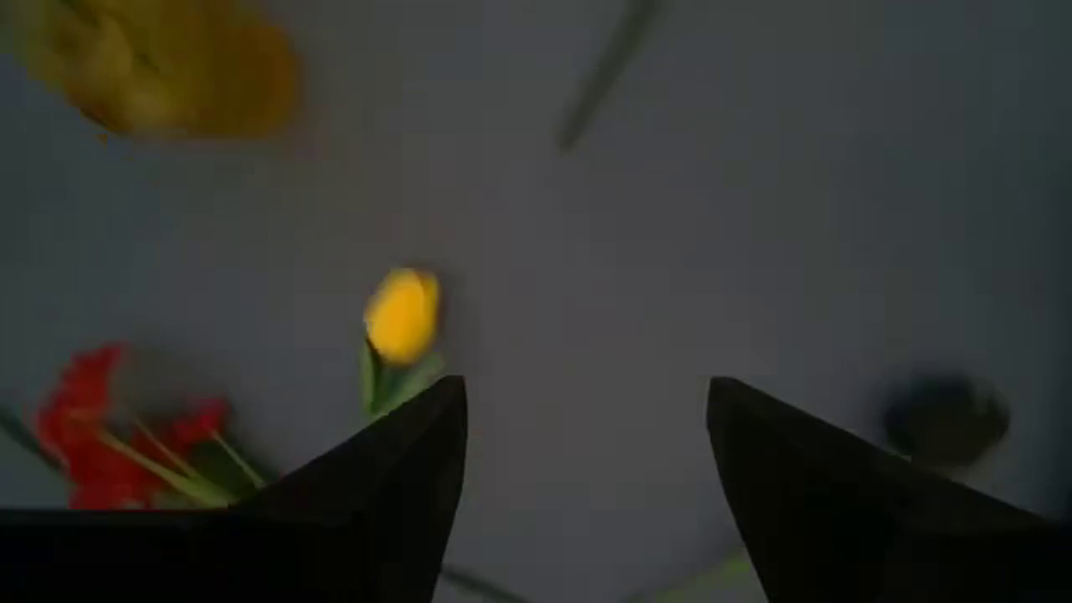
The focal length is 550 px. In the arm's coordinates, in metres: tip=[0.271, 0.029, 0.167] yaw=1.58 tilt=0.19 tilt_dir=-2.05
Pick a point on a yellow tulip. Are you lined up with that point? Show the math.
Yellow tulip: at (404, 307)
Going straight down, the gripper lands at: (622, 250)
Error right in the image ~ -0.104 m
Error up in the image ~ -0.027 m
Image right, in the arm's axes = (cos(yaw), sin(yaw)) = (cos(1.58), sin(1.58)) = (-0.009, 1.000)
Image up, in the arm's axes = (-sin(yaw), cos(yaw)) = (-1.000, -0.009)
Move = error right * image right + error up * image up = -0.104 * (-0.009, 1.000) + (-0.027) * (-1.000, -0.009) = (0.028, -0.104) m
New position = tip + move = (0.271, 0.029) + (0.028, -0.104) = (0.299, -0.075) m
Distance to move = sqrt(0.028**2 + (-0.104)**2) = 0.108 m
Lined up (within 0.02 m)? 0.108 >= 0.02, so no
